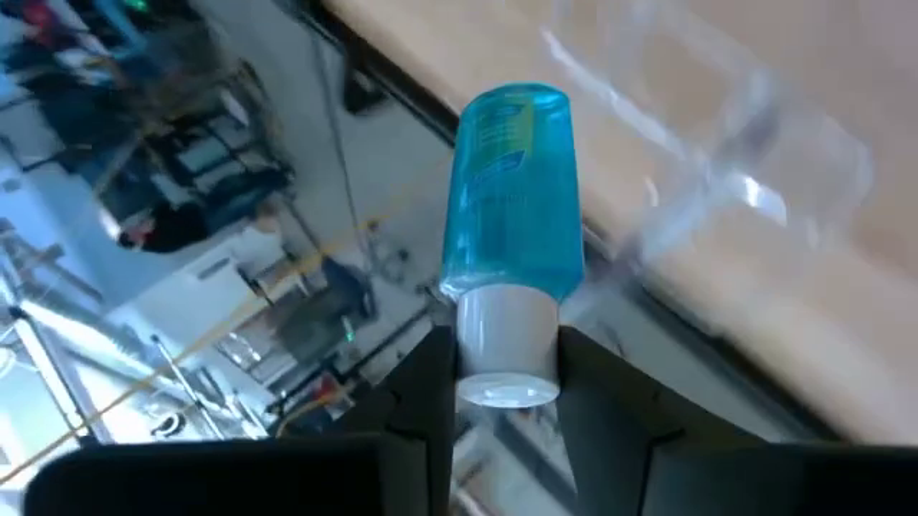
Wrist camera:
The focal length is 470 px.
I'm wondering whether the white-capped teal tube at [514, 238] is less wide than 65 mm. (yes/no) yes
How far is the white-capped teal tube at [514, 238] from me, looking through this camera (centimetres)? 10.2 cm
